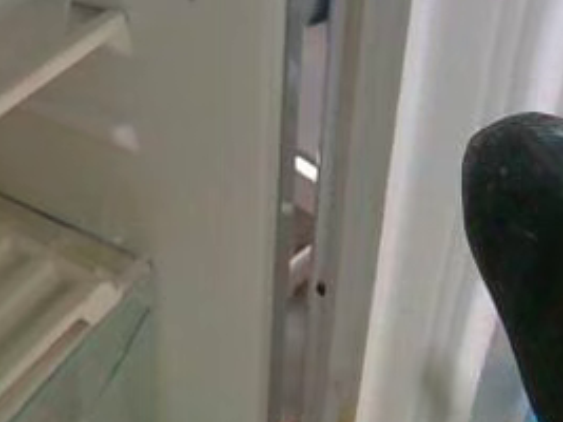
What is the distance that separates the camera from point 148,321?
1.840 feet

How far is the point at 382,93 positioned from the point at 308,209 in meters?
0.092

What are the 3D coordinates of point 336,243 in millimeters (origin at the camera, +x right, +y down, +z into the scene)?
(27, 16, 469)

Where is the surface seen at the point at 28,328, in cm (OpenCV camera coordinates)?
(-13.9, 6.5, 47.1)

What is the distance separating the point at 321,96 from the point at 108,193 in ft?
0.532

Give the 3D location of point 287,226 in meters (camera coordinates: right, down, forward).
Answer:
(0.002, 0.008, 0.481)

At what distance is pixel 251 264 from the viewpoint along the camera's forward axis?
0.505 metres

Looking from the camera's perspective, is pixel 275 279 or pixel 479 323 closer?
pixel 479 323

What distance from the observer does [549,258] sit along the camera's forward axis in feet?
0.299

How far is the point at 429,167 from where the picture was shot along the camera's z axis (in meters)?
0.399

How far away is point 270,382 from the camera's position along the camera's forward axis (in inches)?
22.38

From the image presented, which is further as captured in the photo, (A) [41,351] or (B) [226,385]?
(B) [226,385]

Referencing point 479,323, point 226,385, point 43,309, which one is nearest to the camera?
point 479,323

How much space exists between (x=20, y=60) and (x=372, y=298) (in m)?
0.224

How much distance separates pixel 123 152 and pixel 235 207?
0.072 metres

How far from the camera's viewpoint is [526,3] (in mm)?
299

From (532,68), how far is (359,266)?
0.185 m

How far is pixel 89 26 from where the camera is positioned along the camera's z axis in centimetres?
41.4

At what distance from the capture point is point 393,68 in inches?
15.23

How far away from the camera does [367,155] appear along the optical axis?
0.424 meters

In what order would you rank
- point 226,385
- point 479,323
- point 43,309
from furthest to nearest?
1. point 226,385
2. point 43,309
3. point 479,323

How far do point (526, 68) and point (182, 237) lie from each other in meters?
0.256

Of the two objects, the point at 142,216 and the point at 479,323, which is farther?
the point at 142,216
